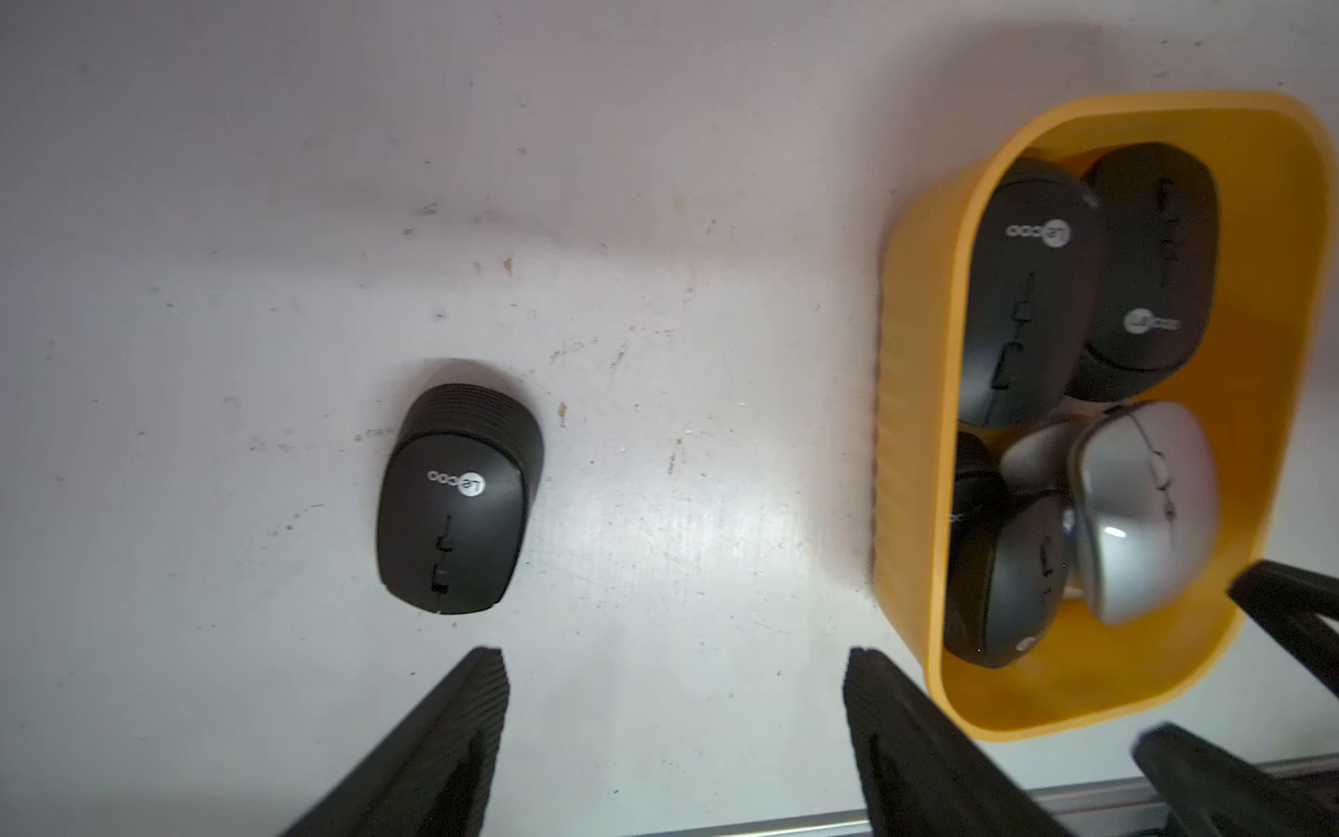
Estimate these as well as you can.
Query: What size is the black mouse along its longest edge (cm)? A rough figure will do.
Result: Approx. 10cm.
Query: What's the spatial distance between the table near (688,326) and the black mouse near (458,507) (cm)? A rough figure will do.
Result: Approx. 12cm.
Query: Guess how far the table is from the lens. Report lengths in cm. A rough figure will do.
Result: Approx. 21cm.
